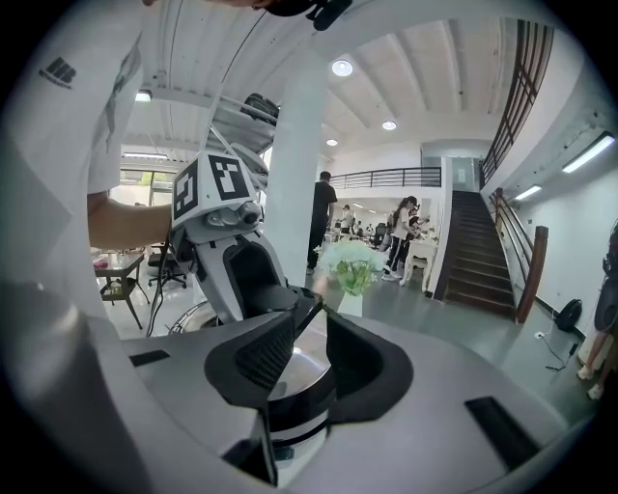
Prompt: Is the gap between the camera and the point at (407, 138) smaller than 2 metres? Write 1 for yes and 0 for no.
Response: 0

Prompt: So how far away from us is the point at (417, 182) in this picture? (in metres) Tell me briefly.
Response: Roughly 5.09 metres from the viewpoint.

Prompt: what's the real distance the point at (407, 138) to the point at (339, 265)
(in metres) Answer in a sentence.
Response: The distance is about 7.92 metres.

